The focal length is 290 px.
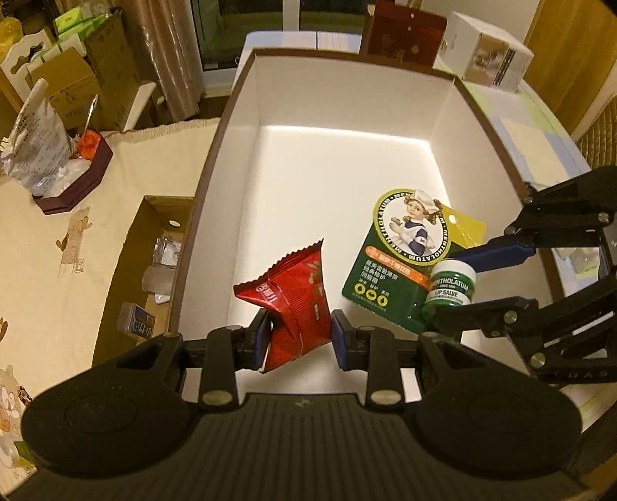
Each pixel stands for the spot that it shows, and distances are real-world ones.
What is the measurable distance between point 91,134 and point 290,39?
0.631 metres

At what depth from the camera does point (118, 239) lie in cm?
55.7

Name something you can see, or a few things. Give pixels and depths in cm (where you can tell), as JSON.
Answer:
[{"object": "green lip salve card pack", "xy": [401, 246], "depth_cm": 16.2}, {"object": "foil bag", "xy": [40, 144]}, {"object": "dark red carton", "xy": [405, 34], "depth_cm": 28.1}, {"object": "open cardboard box", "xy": [149, 244], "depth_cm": 48.2}, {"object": "crumpled red snack packet", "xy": [297, 296], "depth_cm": 12.0}, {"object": "white carton", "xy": [490, 58], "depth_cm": 39.8}]

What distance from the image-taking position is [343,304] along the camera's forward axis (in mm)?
239

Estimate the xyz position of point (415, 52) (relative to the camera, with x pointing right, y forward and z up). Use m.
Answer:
(0.154, 0.301, 0.261)

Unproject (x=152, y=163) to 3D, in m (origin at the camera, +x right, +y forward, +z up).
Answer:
(-0.392, 0.661, 0.215)

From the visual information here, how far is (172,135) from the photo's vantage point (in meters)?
0.709

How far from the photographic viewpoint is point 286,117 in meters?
0.331

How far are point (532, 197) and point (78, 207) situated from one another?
0.880 m

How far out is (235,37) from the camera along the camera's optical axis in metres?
2.018

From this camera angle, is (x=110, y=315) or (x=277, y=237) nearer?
(x=277, y=237)

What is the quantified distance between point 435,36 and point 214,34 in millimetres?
2554

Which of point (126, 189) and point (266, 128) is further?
point (126, 189)

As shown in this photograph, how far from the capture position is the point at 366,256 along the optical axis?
16.5cm

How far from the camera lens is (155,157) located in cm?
67.0

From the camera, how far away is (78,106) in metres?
0.624

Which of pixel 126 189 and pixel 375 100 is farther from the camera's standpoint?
pixel 126 189

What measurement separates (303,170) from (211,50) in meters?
2.258
